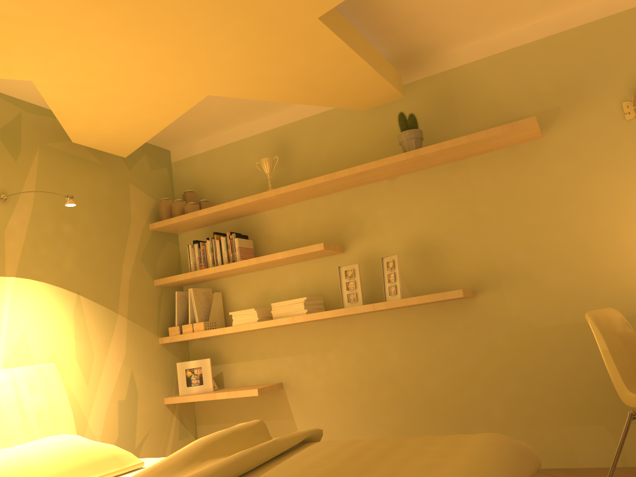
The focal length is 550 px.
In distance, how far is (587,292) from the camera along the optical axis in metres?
2.87

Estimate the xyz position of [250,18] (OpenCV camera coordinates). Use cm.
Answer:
(-28, -90, 227)

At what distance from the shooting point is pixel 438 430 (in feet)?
10.3

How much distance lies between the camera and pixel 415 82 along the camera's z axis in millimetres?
3413

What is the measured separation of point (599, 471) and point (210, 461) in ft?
6.33

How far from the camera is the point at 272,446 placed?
1989 millimetres

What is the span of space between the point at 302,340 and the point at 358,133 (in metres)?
1.39

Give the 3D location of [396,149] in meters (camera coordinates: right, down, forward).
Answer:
(0.49, -0.55, 3.43)

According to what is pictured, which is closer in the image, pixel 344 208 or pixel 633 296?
pixel 633 296

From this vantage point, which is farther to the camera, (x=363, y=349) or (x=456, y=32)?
(x=363, y=349)

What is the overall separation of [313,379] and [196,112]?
6.28ft

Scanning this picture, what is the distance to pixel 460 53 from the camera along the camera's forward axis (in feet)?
10.8

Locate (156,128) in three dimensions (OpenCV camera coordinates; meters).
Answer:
(-0.94, -0.64, 3.21)

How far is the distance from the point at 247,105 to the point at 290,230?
875mm

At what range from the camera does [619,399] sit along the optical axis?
2.76 m

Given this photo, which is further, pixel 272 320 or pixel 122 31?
pixel 272 320

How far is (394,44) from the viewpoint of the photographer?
3136 mm

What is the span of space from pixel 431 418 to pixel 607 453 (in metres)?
0.90

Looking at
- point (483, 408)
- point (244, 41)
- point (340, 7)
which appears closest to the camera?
point (244, 41)

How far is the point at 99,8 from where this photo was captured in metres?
2.07

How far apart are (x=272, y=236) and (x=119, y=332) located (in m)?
1.16

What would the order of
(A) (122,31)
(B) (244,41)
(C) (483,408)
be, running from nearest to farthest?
(A) (122,31), (B) (244,41), (C) (483,408)

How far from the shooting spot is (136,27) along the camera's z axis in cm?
222
